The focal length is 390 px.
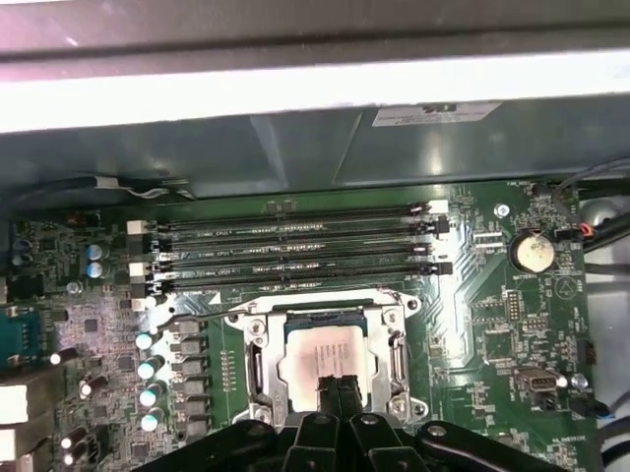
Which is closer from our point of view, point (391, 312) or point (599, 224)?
point (391, 312)

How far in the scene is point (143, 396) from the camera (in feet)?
0.64

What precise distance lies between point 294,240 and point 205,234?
0.05 m

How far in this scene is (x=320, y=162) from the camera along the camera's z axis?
14.8cm

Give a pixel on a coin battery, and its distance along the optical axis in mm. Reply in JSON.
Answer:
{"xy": [534, 253], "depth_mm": 203}

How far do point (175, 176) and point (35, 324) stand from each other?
11.6cm

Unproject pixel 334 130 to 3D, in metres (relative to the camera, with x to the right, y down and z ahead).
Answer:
(0.006, -0.031, 0.110)

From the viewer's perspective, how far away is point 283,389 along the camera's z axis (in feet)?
0.65

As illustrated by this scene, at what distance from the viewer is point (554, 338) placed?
20.8 centimetres

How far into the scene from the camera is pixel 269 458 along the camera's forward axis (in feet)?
0.32

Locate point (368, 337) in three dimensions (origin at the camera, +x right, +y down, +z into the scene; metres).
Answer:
(0.028, 0.050, 0.199)

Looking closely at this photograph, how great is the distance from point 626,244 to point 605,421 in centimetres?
10.1

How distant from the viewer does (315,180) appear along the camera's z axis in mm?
181

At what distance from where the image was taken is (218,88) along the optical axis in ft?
0.19

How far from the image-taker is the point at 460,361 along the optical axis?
0.21m

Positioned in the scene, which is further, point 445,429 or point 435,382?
point 435,382

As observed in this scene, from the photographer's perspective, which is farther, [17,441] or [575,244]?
[575,244]

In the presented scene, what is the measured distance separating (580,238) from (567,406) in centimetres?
9.1

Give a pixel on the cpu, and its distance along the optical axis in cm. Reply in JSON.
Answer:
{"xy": [318, 353], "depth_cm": 19.7}
